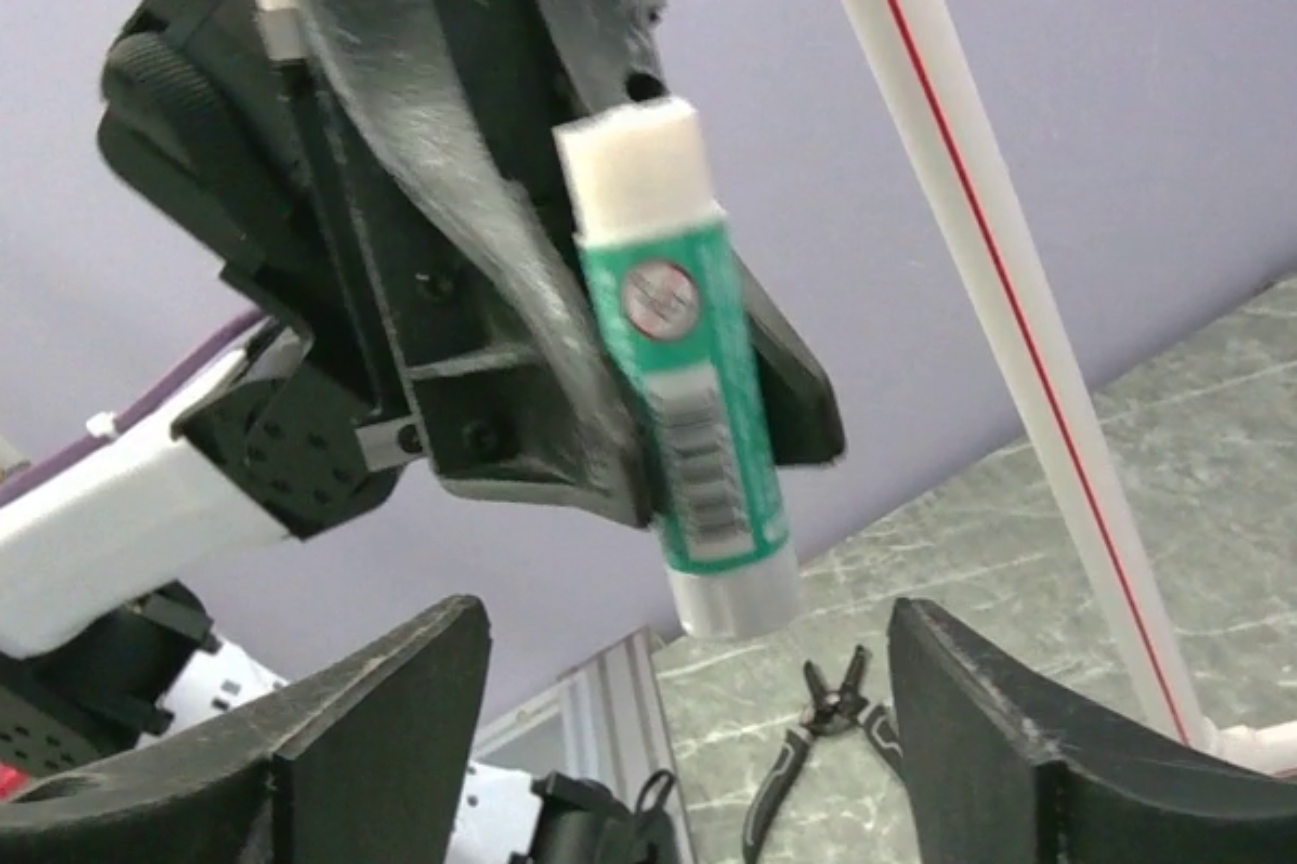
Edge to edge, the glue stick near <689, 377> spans 1.7 cm.
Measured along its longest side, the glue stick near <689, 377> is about 7.3 cm.
